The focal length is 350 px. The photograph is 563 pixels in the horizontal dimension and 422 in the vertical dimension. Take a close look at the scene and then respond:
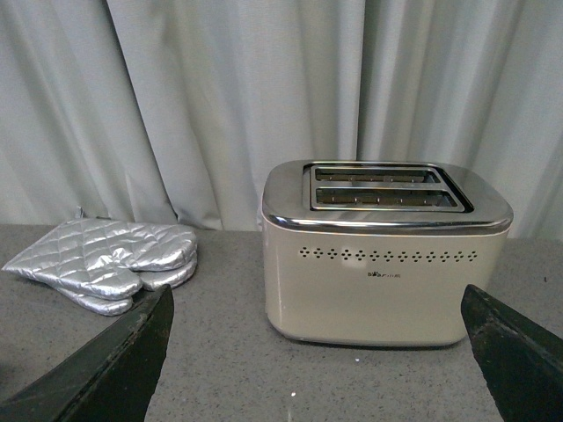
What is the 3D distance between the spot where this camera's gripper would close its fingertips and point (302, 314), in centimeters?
29.7

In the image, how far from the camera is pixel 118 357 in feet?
0.23

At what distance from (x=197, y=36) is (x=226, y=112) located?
115mm

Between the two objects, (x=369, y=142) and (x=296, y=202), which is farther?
(x=369, y=142)

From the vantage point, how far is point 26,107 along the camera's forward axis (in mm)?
541

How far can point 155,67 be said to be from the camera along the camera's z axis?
1.577ft

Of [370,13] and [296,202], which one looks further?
[370,13]

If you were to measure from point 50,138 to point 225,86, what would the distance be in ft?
1.00

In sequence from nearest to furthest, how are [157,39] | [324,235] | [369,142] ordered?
[324,235], [157,39], [369,142]

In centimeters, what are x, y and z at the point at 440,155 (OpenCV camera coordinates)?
(25.4, -9.7, 55.9)

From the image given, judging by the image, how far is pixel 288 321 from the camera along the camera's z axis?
396mm

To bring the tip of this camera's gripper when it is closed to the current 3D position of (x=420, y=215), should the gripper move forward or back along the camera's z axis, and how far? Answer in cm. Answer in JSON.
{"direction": "forward", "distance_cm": 22.5}

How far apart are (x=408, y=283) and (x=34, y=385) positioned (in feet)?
1.10

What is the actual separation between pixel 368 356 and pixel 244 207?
1.075 ft

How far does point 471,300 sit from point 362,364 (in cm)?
33.7

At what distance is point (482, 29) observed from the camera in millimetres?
460

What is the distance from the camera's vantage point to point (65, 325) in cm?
45.3

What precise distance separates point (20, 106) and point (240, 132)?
0.34 m

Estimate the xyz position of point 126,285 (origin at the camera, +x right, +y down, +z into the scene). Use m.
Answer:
(-0.207, 0.093, 0.465)

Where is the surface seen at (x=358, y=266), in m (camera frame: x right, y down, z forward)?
(0.074, 0.050, 0.341)

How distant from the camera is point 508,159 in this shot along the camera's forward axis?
55.5 centimetres

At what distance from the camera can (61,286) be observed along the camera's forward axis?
1.583 ft

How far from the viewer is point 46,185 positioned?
2.015 feet

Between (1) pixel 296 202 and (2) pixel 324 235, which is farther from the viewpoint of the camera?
(1) pixel 296 202

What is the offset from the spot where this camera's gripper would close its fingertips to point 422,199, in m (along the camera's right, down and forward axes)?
(0.141, -0.040, 0.270)

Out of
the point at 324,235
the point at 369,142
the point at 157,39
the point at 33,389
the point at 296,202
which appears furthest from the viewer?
the point at 369,142

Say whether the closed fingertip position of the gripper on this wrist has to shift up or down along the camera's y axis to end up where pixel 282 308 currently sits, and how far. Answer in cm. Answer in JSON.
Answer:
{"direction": "down", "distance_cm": 8.0}
